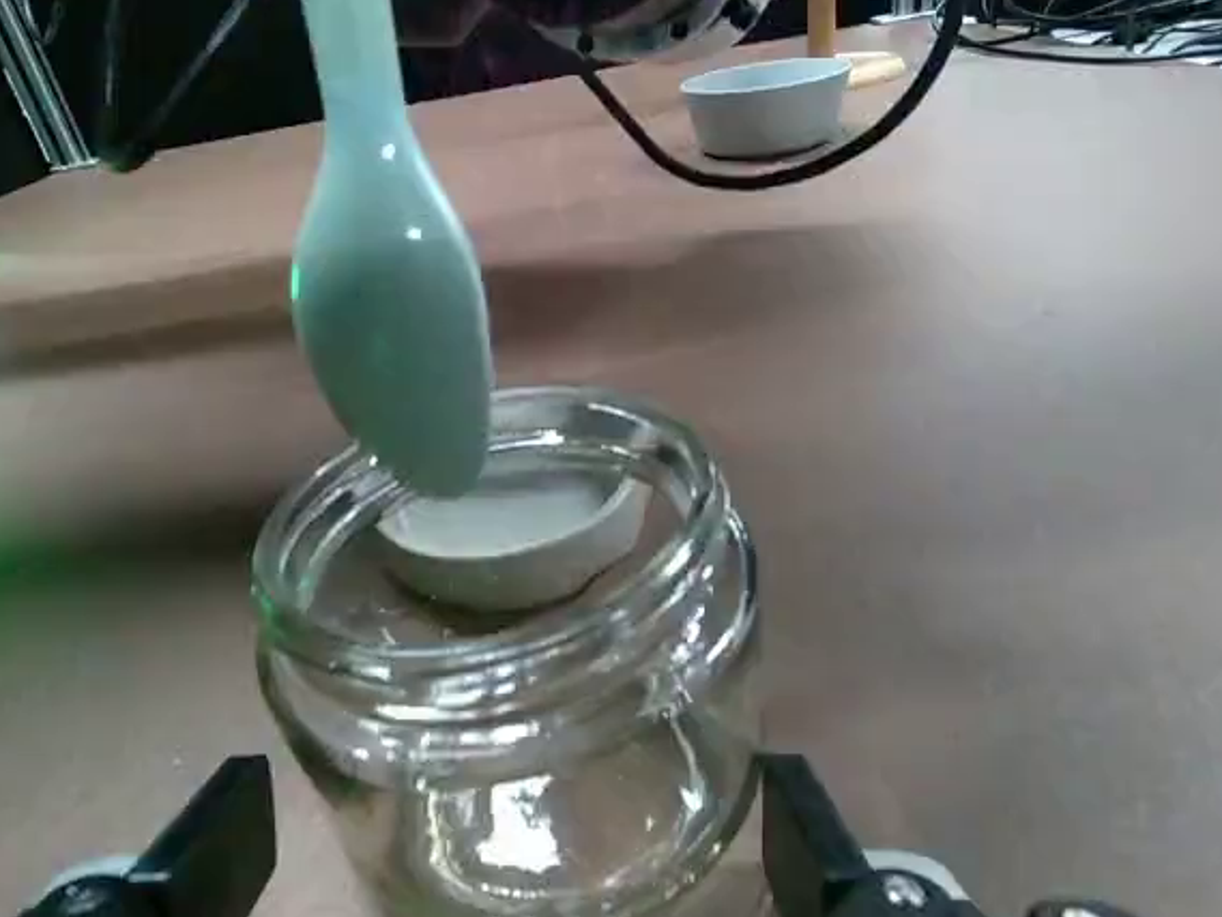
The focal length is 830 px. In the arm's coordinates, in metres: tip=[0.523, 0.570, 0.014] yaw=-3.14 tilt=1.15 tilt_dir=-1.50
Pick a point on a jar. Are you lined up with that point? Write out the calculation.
Jar: pixel (525, 814)
Spot straight below the gripper: (536, 811)
Offset right in the image: about 0.003 m
Offset up in the image: about -0.018 m
Image right, in the arm's axes = (cos(yaw), sin(yaw)) = (cos(-3.14), sin(-3.14)) = (-1.000, -0.002)
Image up, in the arm's axes = (-sin(yaw), cos(yaw)) = (0.002, -1.000)
Move = offset right * image right + offset up * image up = 0.003 * (-1.000, -0.002) + (-0.018) * (0.002, -1.000) = (-0.003, 0.018) m
Goal = tip + move = (0.523, 0.570) + (-0.003, 0.018) = (0.520, 0.588) m
Distance to move = sqrt((-0.003)^2 + 0.018^2) = 0.018 m
Lined up (within 0.02 m)? 0.018 < 0.02, so yes
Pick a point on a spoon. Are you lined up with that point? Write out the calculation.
Spoon: pixel (398, 275)
Spot straight below the gripper: (536, 811)
Offset right in the image: about -0.009 m
Offset up in the image: about 0.037 m
Image right, in the arm's axes = (cos(yaw), sin(yaw)) = (cos(-3.14), sin(-3.14)) = (-1.000, -0.002)
Image up, in the arm's axes = (-sin(yaw), cos(yaw)) = (0.002, -1.000)
Move = offset right * image right + offset up * image up = -0.009 * (-1.000, -0.002) + 0.037 * (0.002, -1.000) = (0.009, -0.037) m
Goal = tip + move = (0.523, 0.570) + (0.009, -0.037) = (0.532, 0.533) m
Distance to move = sqrt(0.009^2 + (-0.037)^2) = 0.038 m
Lined up (within 0.02 m)? 0.038 >= 0.02, so no
